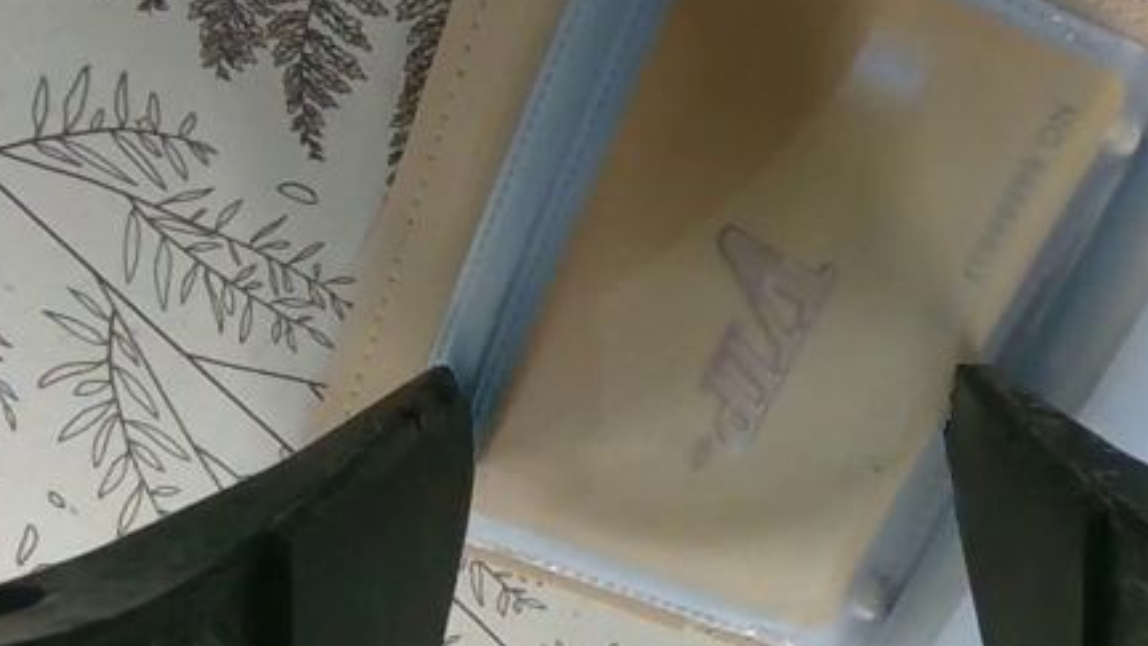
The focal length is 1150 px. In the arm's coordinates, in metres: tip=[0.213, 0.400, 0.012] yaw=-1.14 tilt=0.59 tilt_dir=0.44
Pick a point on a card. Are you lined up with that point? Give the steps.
Card: at (857, 139)
Spot straight below the gripper: (708, 393)
Offset right in the picture ~ 0.019 m
Offset up in the picture ~ 0.033 m
Picture right, in the arm's axes = (cos(yaw), sin(yaw)) = (cos(-1.14), sin(-1.14)) = (0.418, -0.909)
Picture up, in the arm's axes = (-sin(yaw), cos(yaw)) = (0.909, 0.418)
Move = offset right * picture right + offset up * picture up = 0.019 * (0.418, -0.909) + 0.033 * (0.909, 0.418) = (0.038, -0.003) m
Target = tip + move = (0.213, 0.400) + (0.038, -0.003) = (0.251, 0.397) m
Length of the move = sqrt(0.038**2 + (-0.003)**2) = 0.038 m
Lined up (within 0.02 m)? 0.038 >= 0.02, so no
